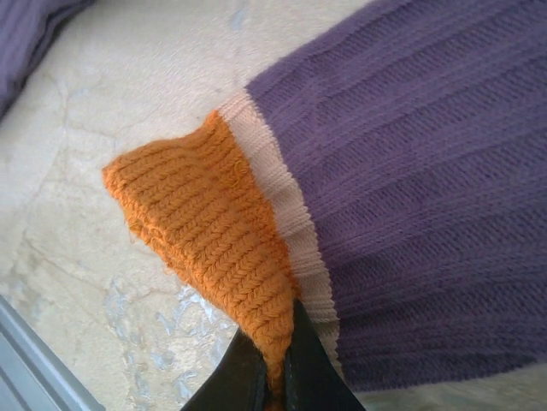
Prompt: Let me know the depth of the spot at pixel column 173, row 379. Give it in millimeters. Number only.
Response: 134

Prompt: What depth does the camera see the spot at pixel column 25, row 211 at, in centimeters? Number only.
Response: 20.2

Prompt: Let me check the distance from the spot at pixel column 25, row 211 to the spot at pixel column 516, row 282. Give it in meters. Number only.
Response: 0.240

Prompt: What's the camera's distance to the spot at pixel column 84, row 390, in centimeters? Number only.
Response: 17.0

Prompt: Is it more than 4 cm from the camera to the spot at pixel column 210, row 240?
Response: yes

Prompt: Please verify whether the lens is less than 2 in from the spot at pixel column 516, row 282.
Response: no

